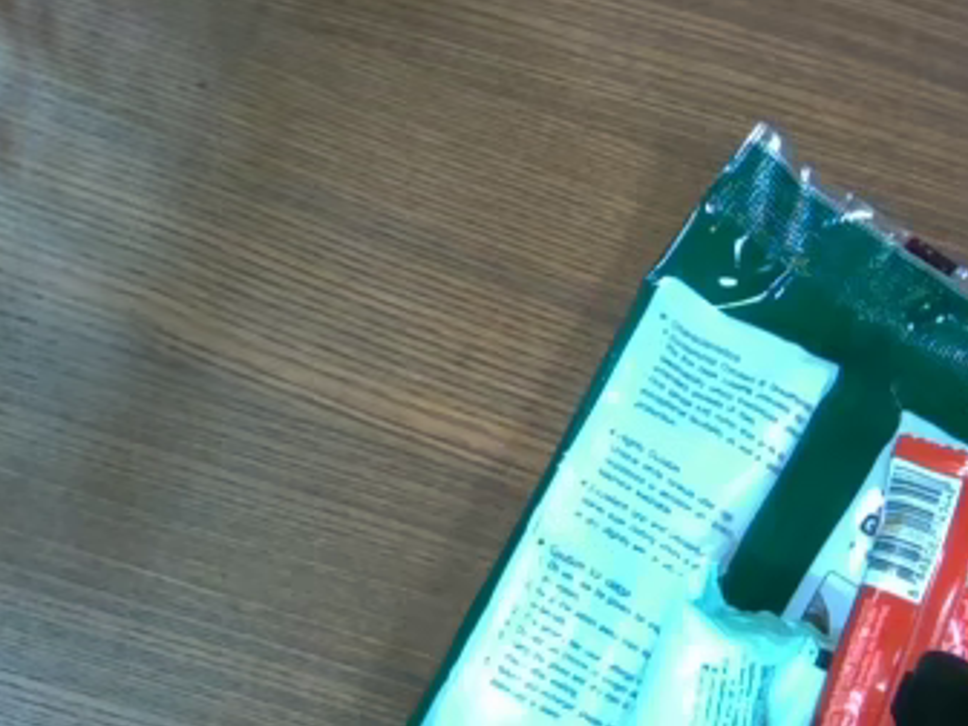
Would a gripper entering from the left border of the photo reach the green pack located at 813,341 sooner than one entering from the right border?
No.
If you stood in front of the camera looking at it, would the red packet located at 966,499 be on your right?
No.
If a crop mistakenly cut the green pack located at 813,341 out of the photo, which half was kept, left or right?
Left.
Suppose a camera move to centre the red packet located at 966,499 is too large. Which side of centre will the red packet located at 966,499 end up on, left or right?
Left.
